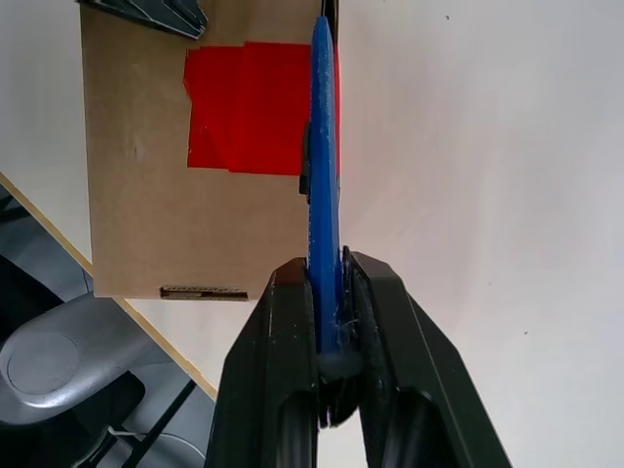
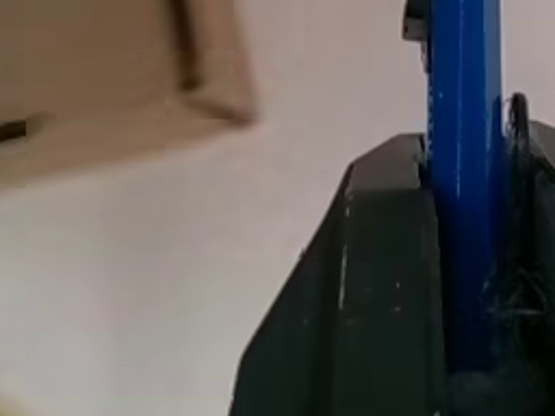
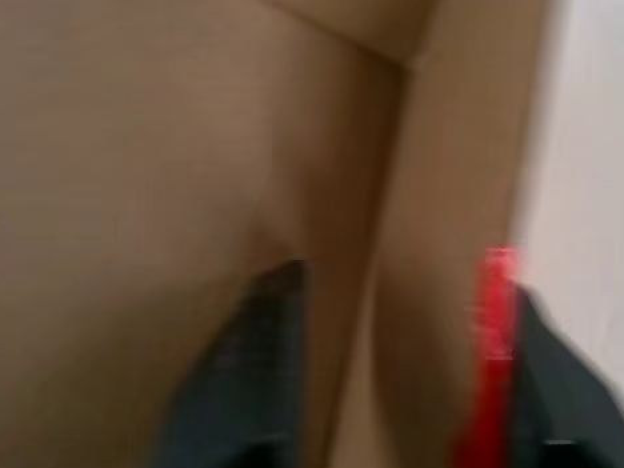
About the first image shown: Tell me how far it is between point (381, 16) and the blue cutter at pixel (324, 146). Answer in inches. 5.4
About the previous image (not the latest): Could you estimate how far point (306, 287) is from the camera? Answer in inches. 2.8
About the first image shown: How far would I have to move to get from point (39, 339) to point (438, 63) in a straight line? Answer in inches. 15.6
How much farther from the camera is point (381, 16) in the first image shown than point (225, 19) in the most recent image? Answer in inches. 2.8
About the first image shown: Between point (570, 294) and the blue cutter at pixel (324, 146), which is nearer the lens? blue cutter at pixel (324, 146)
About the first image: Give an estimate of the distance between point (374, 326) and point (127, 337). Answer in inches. 15.5
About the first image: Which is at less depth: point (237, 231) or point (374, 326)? point (374, 326)
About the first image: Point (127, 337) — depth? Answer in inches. 15.5
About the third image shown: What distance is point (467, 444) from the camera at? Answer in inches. 2.4
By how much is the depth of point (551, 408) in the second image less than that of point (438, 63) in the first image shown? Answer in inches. 4.9
